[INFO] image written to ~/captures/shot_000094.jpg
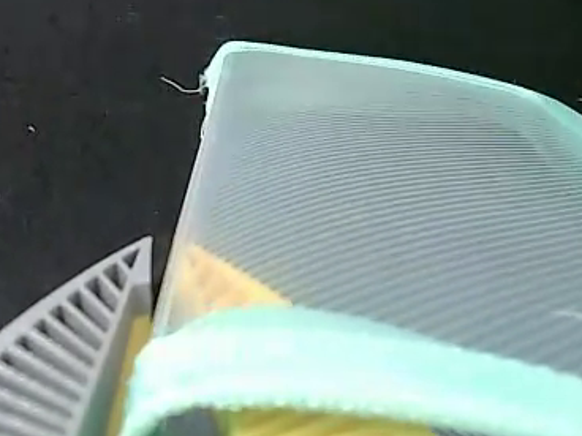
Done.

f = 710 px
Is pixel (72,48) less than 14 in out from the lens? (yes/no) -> yes
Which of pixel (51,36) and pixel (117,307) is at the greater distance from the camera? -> pixel (51,36)
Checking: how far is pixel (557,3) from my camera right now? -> around 10.2 in
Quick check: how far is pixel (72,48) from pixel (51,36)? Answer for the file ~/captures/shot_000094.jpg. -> around 0.4 in
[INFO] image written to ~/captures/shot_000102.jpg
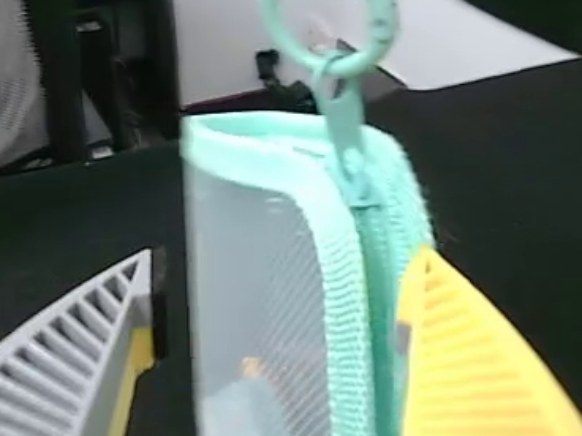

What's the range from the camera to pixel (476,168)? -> around 21.7 in
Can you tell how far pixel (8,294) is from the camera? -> around 19.7 in
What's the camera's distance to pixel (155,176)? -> around 23.6 in
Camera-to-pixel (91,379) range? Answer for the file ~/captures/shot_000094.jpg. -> around 3.9 in
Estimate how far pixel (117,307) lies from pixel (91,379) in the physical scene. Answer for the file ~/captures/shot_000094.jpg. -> around 0.7 in
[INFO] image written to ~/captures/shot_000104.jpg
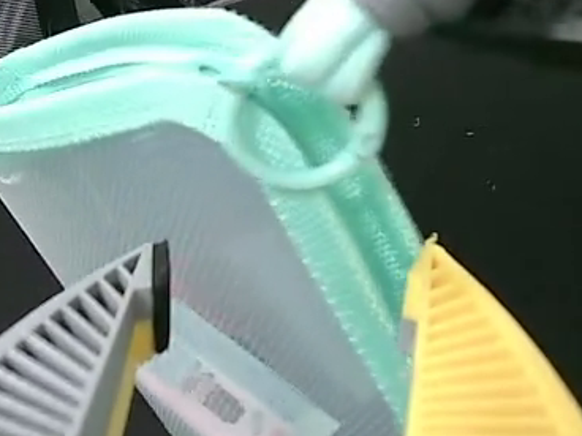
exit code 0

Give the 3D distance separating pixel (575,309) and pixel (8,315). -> around 12.0 in
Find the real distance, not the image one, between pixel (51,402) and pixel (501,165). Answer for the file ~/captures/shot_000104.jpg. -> around 14.4 in
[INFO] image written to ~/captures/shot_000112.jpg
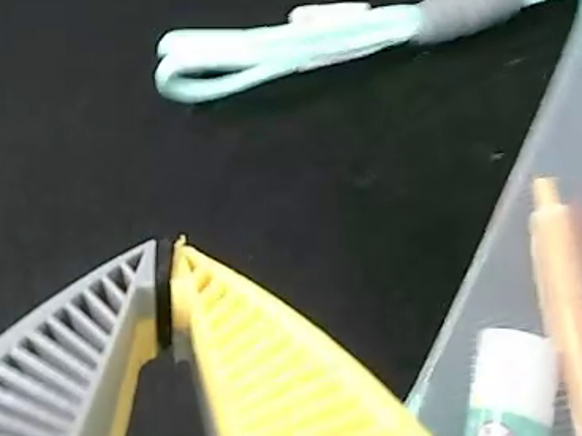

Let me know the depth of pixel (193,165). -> around 10.4 in
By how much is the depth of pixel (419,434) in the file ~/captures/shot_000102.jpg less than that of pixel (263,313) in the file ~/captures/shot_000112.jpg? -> 0.8 in
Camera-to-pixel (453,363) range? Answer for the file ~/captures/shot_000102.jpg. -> around 4.3 in
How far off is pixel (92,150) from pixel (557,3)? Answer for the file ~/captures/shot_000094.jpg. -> around 6.9 in
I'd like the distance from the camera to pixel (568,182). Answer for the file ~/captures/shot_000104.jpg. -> around 15.7 in
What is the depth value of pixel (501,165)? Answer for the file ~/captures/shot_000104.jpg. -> around 16.5 in
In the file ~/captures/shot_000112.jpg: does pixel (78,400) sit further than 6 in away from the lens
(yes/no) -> no
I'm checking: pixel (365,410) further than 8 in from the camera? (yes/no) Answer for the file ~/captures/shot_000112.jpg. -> no
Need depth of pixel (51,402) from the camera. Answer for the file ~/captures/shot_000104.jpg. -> around 3.6 in
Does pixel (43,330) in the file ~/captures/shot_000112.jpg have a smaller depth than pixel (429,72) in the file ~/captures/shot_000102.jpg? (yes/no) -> yes
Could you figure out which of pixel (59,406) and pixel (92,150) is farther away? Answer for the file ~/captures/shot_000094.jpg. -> pixel (92,150)
